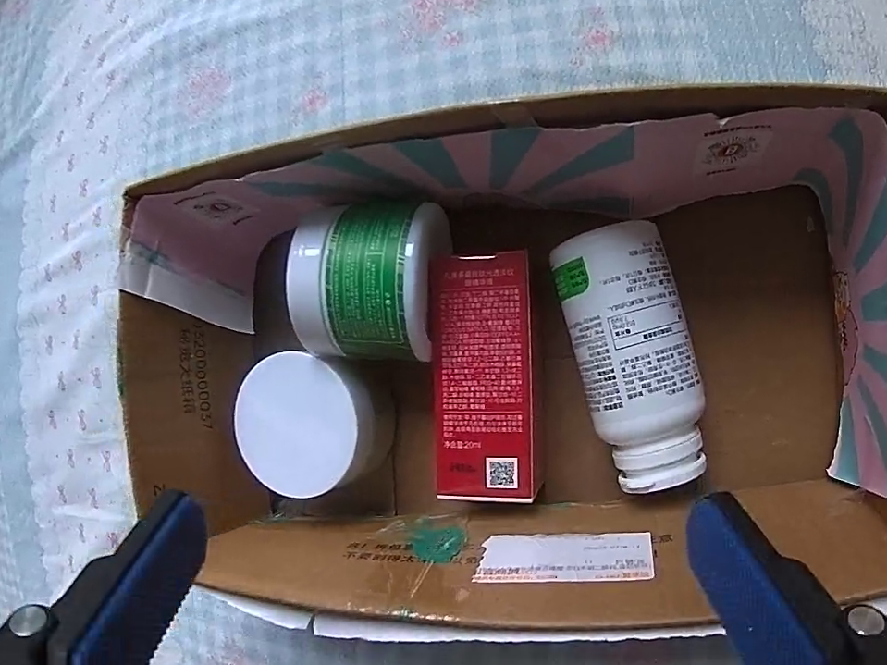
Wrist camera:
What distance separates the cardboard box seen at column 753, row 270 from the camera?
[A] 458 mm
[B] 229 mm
B

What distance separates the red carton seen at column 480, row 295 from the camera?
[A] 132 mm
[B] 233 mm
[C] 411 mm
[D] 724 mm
B

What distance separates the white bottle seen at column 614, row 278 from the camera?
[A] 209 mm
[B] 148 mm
A

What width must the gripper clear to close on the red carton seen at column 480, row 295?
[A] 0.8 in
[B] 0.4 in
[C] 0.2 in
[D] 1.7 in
D

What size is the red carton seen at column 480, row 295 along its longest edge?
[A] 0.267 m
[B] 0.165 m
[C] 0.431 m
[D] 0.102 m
D

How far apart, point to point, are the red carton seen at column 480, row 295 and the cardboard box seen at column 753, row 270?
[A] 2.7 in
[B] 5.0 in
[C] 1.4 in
B

